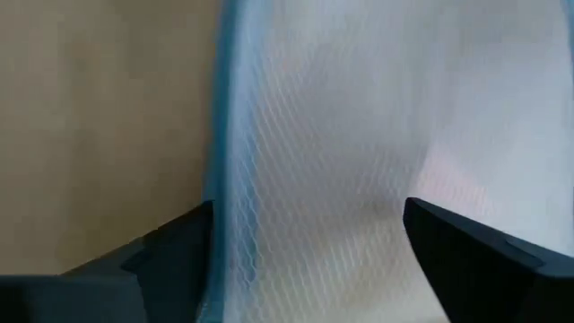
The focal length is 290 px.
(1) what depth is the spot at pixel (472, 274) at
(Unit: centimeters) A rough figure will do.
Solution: About 7 cm.
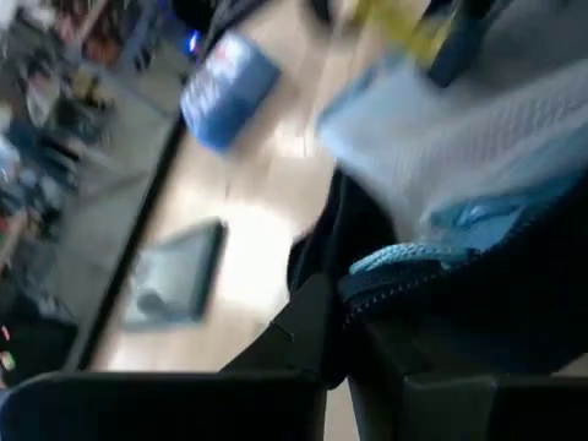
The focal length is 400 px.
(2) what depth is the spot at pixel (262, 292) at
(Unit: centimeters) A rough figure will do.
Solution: About 35 cm.
